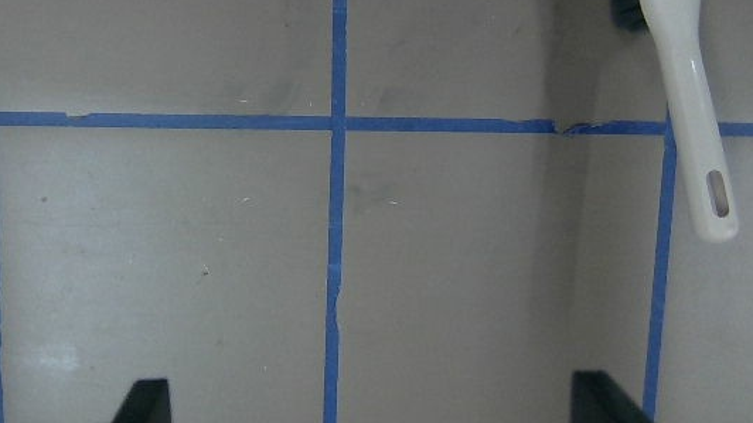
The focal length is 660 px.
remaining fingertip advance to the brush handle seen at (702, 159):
235 millimeters.
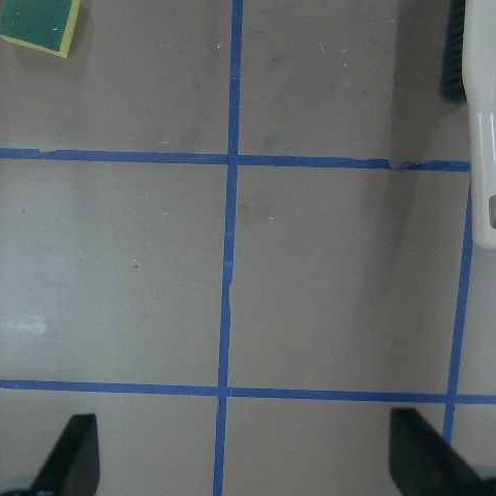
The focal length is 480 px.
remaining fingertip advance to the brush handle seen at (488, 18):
268 millimeters.
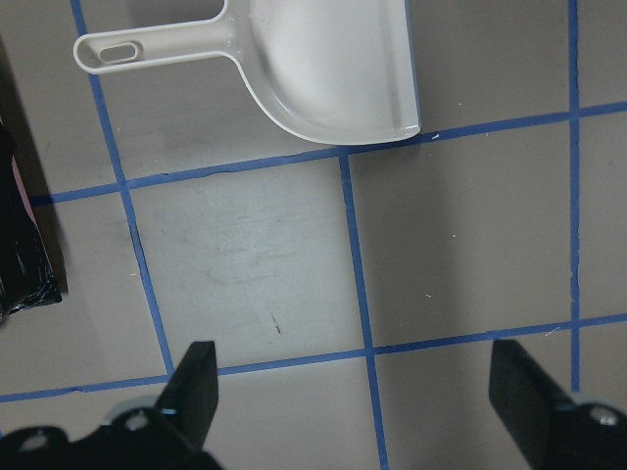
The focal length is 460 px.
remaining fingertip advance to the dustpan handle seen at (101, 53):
244 millimeters.
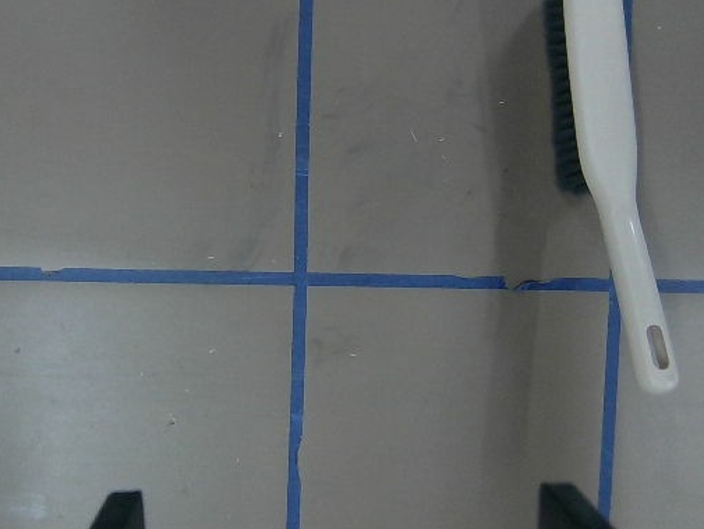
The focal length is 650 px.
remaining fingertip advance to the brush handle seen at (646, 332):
246 millimeters.
